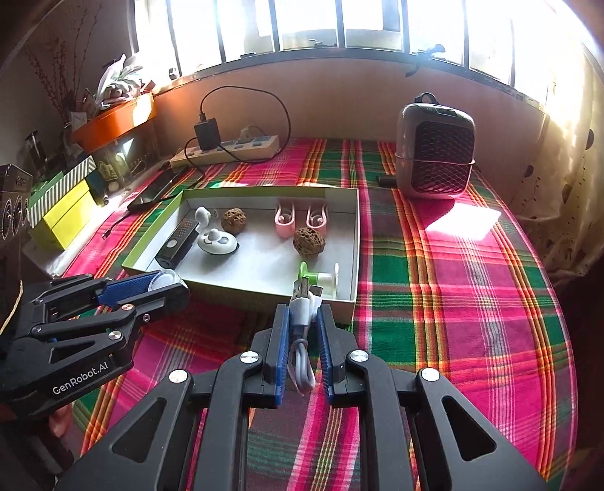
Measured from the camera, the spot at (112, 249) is 28.2 centimeters away.
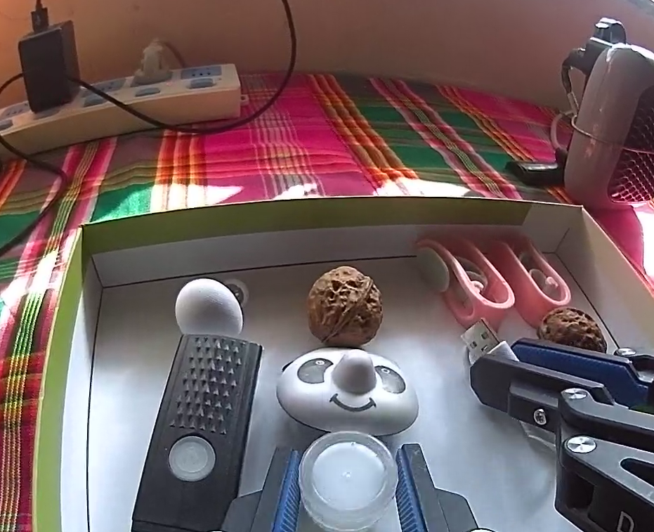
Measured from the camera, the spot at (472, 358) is 15.4 centimeters away.
